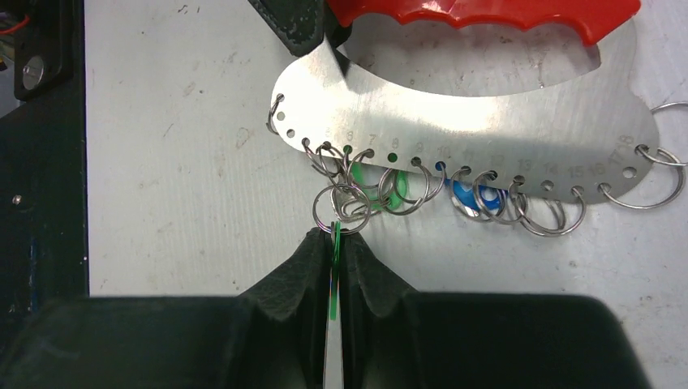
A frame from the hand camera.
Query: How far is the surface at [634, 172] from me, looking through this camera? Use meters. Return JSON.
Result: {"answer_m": 0.122}
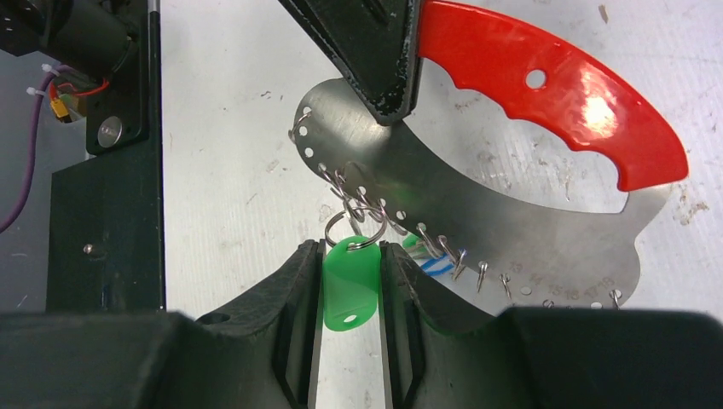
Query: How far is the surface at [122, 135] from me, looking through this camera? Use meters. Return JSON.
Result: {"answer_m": 0.333}
